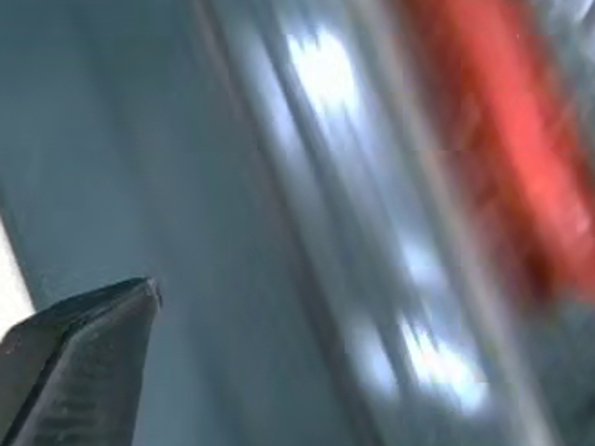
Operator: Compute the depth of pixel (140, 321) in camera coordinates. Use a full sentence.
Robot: Looking through the camera, pixel (140, 321) is about 9.7 centimeters away.
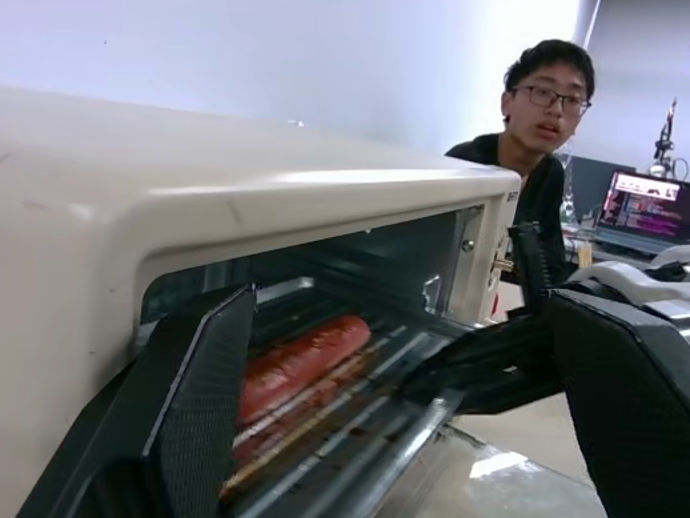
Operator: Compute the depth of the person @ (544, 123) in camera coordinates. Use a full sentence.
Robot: Looking through the camera, the person @ (544, 123) is about 98.1 centimeters away.
